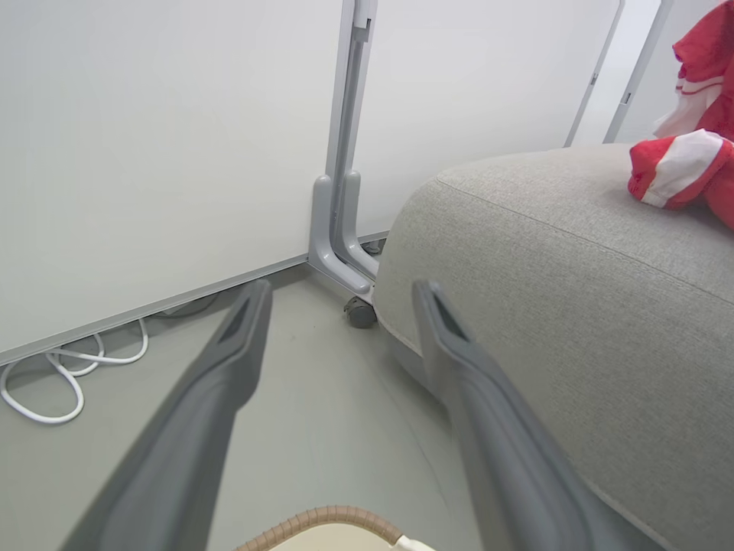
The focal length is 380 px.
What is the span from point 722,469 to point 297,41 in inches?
26.35

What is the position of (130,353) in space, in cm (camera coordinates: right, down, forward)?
(-37.5, 12.5, 57.7)

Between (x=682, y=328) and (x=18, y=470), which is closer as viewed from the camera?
(x=682, y=328)

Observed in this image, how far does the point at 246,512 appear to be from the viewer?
0.421m

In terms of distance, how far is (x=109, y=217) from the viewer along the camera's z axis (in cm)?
46.5

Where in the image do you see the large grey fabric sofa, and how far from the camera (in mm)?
(591, 306), 337 mm

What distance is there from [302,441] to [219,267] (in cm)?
31.3

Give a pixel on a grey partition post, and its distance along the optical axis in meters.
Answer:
(342, 153), 0.707 meters

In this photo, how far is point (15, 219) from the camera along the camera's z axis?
39.2cm

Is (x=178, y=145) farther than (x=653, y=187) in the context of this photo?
Yes

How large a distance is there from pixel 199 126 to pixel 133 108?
0.084 meters

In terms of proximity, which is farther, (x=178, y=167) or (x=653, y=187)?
(x=178, y=167)

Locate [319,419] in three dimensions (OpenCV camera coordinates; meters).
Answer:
(-0.067, 0.207, 0.538)

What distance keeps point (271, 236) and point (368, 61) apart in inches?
13.95

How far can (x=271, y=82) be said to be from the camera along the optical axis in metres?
0.536

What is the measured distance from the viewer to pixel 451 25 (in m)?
0.730

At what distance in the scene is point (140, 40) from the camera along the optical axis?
0.398 m

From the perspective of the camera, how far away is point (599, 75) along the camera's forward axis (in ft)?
4.049

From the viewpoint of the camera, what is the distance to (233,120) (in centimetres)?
52.1
